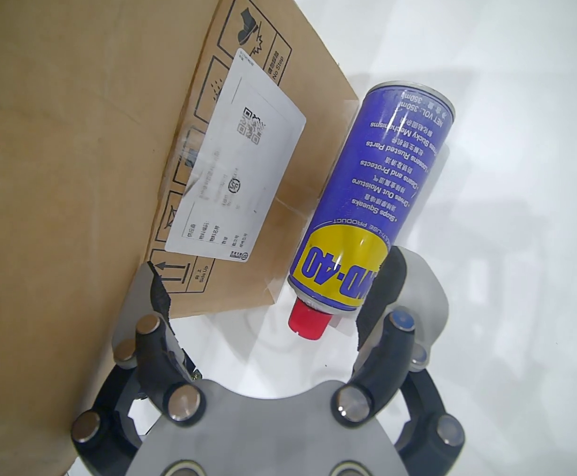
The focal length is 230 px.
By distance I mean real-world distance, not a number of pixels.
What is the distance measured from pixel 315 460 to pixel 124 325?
0.074 metres

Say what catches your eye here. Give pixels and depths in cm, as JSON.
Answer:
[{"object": "spray can", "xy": [370, 187], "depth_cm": 15.6}, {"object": "white shipping label", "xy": [238, 177], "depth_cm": 16.6}]

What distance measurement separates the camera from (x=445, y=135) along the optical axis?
157 mm

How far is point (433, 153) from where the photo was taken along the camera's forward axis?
6.13 inches

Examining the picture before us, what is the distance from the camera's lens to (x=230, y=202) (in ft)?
0.555

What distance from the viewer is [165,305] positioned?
94 millimetres

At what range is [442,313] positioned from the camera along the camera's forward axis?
7.3cm

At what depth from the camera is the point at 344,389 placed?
6.0cm

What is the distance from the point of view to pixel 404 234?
0.199m

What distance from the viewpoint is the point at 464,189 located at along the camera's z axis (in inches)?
6.98

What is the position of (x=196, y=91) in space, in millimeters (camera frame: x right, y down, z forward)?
(-51, -80, 122)

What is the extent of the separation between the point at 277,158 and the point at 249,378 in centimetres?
26.7

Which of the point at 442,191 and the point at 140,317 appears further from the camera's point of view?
the point at 442,191

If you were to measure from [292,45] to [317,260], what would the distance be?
0.155 metres

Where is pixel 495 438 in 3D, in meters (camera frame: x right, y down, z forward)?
(0.143, 0.138, 0.144)

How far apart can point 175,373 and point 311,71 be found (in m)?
0.208

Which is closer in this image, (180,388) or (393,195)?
(180,388)

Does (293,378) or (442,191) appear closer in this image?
(442,191)
